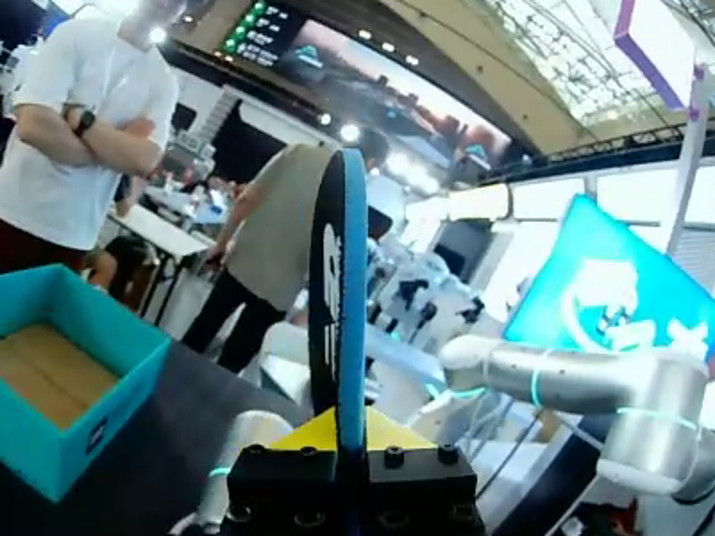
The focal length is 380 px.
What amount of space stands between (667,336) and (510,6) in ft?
19.20

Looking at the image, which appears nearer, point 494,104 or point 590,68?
point 590,68

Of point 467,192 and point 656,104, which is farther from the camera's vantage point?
point 467,192

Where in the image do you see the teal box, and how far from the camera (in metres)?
[45, 390], 0.445 metres

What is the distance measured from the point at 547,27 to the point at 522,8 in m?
0.51

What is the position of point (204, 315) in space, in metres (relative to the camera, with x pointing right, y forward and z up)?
(-0.719, 1.674, -0.225)

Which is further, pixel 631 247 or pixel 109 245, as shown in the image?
pixel 109 245

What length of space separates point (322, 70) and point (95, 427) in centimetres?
693.7

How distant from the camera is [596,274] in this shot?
1245 millimetres

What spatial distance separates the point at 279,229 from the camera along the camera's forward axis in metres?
1.50

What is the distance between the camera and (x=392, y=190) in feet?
22.00

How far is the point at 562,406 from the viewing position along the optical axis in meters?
0.47

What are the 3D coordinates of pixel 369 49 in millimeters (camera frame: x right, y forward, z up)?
(219, 6070, 3984)

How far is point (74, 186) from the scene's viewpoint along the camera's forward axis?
759 mm

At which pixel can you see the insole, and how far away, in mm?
[349,274], 103 mm

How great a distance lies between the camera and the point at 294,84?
6.26 m

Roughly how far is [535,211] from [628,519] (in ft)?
12.38

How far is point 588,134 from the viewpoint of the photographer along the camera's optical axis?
16.639 feet

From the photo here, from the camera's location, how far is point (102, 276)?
5.621ft
